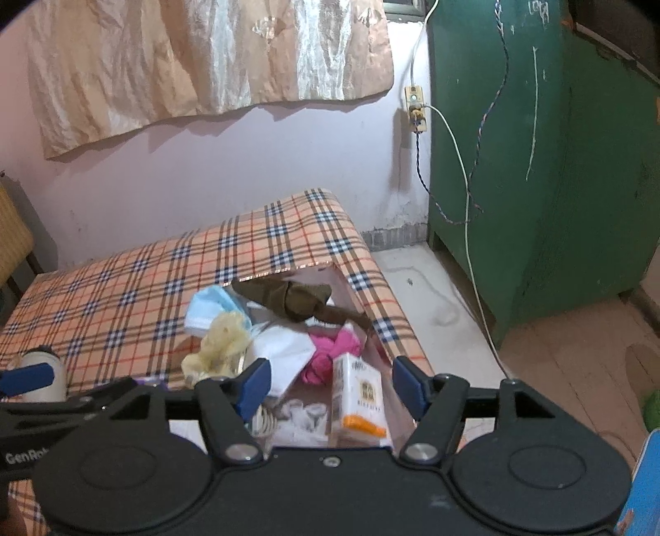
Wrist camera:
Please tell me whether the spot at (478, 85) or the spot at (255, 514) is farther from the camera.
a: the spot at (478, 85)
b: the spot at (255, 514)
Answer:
a
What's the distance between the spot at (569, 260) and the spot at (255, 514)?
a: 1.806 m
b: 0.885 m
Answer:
b
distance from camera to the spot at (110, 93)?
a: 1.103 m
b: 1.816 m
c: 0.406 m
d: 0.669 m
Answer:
d
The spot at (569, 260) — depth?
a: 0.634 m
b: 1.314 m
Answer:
a
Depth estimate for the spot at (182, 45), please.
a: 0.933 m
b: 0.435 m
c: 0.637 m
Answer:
c
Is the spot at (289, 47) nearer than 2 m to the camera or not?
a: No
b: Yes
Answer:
b
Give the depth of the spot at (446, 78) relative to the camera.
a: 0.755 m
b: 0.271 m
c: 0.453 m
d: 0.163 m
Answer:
a
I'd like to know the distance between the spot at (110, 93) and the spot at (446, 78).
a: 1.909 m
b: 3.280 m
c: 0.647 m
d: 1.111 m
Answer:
d
